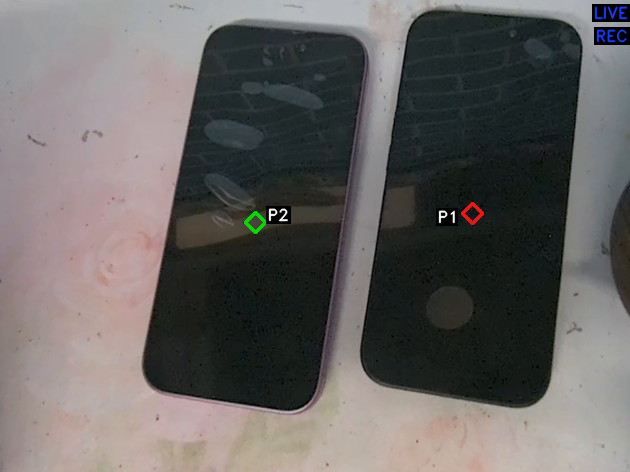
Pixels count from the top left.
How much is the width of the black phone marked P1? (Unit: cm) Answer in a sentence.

The span of the black phone marked P1 from edge to edge is 7.1 centimeters.

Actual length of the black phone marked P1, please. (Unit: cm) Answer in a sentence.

In the real world, the longest dimension of the black phone marked P1 is about 14.8 centimeters.

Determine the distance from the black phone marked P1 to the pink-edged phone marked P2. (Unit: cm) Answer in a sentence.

A string stretched from the black phone marked P1 to the pink-edged phone marked P2 would measure 8.6 centimeters.

